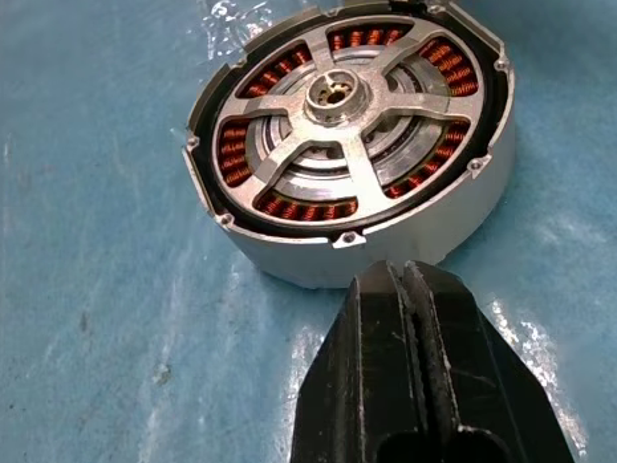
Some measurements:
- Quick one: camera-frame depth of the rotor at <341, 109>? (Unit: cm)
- 14.2cm.
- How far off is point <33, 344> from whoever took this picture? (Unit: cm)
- 17.5cm.
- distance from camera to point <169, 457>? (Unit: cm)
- 14.1cm.
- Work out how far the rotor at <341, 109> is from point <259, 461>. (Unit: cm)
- 9.4cm.
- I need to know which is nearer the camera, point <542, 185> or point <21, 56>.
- Point <542, 185>.
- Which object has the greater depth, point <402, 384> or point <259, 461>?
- Point <259, 461>.
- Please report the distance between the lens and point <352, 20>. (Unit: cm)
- 16.6cm.
